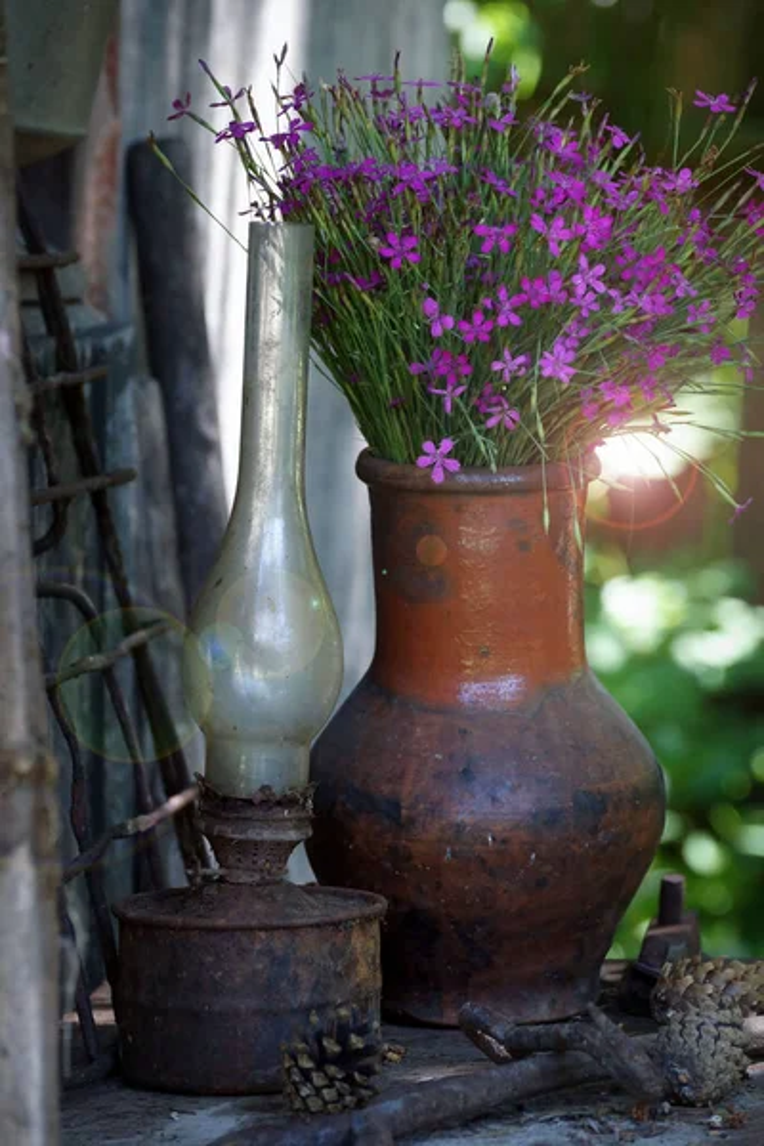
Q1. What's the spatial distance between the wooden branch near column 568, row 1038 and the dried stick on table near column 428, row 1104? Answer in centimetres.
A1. Approximately 7 cm.

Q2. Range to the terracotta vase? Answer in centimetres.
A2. Approximately 130 cm.

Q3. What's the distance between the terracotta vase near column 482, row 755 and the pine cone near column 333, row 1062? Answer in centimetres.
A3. Approximately 20 cm.

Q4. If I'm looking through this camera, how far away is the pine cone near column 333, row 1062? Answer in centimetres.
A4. Approximately 116 cm.

